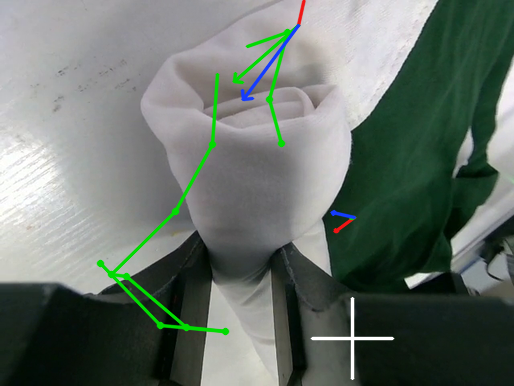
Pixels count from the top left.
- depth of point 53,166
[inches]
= 4
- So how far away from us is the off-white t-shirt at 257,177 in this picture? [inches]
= 4
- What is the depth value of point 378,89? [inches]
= 6
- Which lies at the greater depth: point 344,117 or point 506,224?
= point 506,224
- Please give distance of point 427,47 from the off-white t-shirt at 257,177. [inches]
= 4
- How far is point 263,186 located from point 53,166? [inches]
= 3
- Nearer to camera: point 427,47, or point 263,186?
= point 263,186
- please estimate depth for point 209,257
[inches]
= 5
